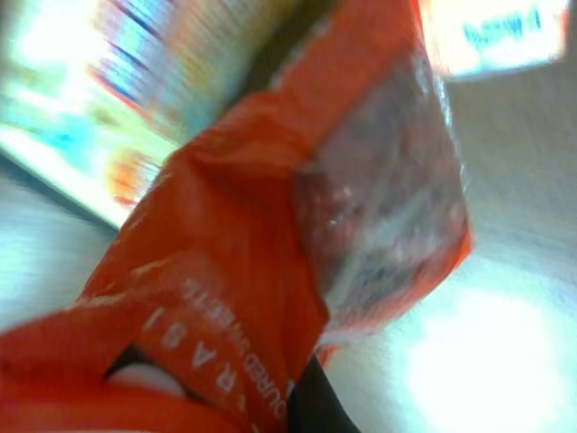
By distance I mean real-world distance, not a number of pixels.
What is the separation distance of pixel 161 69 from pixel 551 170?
20.3 centimetres

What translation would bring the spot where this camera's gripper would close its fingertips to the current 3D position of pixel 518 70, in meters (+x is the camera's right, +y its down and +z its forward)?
(0.111, -0.101, 0.088)

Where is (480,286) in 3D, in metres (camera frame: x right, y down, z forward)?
(0.105, 0.039, 0.220)

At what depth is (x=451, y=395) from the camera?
0.807 feet

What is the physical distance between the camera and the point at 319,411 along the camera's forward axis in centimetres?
6.1

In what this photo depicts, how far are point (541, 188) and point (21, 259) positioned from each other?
32.4cm

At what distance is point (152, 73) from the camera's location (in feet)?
0.679

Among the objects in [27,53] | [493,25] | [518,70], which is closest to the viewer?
[493,25]

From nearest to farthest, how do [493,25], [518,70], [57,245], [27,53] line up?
[493,25] < [518,70] < [27,53] < [57,245]

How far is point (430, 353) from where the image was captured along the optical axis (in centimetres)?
23.8

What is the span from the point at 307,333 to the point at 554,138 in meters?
0.174

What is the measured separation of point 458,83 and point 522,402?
190mm

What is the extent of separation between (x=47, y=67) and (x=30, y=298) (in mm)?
167

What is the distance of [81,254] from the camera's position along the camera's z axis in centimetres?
25.4

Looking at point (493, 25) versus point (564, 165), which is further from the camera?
point (564, 165)

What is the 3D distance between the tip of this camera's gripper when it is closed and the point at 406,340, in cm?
16.8

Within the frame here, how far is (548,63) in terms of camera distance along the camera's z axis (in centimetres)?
18.1

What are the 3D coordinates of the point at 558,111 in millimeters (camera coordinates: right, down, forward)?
(124, -48, 186)

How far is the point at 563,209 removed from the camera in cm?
20.0

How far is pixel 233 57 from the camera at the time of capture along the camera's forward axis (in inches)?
7.82

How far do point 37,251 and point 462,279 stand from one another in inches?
10.73

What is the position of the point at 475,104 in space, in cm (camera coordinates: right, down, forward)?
(8.8, -5.3, 19.0)

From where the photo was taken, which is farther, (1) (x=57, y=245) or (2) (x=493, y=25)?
(1) (x=57, y=245)

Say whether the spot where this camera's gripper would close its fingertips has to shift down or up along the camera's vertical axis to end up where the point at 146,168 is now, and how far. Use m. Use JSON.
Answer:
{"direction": "up", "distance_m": 0.063}

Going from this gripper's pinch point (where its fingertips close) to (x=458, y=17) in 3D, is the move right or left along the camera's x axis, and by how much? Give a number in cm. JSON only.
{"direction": "right", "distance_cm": 7.4}

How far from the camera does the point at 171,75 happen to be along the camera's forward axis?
206 millimetres

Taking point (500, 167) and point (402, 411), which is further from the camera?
point (402, 411)
